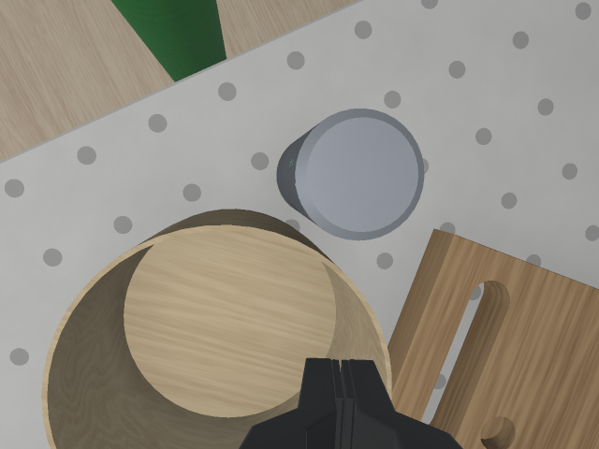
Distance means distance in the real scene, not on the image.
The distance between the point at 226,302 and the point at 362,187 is 16.5 centimeters.
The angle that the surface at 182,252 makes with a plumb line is 90 deg.
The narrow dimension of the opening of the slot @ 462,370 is 2.7 centimeters.
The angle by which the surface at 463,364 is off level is 90 deg.
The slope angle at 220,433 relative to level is 89 deg.
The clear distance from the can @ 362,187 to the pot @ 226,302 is 0.9 centimeters.
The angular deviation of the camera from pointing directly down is 8 deg.
